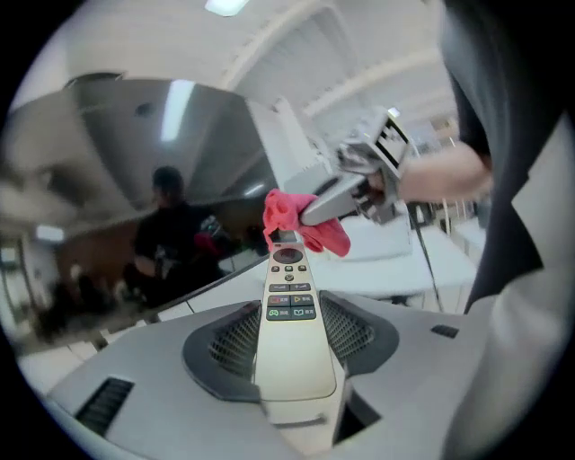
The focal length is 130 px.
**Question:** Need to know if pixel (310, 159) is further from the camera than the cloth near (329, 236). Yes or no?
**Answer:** Yes

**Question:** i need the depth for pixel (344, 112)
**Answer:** 233.7 cm

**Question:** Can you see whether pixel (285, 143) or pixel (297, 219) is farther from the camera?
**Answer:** Pixel (285, 143)

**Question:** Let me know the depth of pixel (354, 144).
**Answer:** 15.0 cm

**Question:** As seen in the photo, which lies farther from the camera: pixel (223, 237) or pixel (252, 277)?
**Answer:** Pixel (252, 277)

